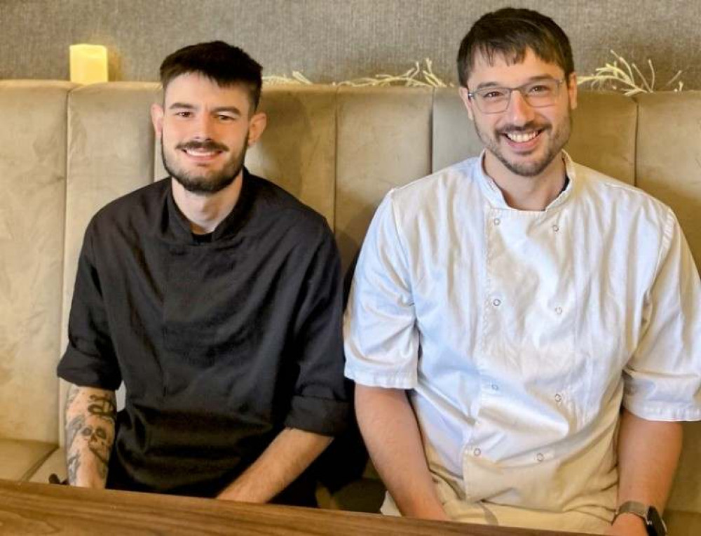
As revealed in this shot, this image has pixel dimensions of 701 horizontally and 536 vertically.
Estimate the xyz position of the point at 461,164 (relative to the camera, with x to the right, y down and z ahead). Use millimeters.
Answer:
(208, -193, 1461)

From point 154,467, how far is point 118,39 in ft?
3.48

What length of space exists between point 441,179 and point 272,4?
0.71 meters

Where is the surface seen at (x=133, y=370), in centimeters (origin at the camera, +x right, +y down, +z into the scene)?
(-42, 20, 151)

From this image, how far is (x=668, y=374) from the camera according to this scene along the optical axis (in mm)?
1371

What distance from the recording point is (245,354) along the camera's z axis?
4.84 ft

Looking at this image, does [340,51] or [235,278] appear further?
[340,51]

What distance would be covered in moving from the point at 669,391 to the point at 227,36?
1.26 m

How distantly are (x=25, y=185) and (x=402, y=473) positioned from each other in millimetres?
1023

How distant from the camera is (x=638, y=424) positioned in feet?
4.61

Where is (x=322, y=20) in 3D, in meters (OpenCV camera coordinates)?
(-0.07, -0.58, 1.83)

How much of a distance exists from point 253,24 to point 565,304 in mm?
1019

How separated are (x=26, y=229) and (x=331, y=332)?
2.46 ft

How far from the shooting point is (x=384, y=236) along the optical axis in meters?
1.42

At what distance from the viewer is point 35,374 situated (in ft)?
5.68

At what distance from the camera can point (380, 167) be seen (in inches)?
62.9

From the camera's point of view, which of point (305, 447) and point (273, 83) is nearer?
point (305, 447)

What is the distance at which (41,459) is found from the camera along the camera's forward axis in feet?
5.51

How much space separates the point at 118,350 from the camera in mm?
1511

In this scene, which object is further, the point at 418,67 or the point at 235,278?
the point at 418,67

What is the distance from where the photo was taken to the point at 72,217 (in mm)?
1692
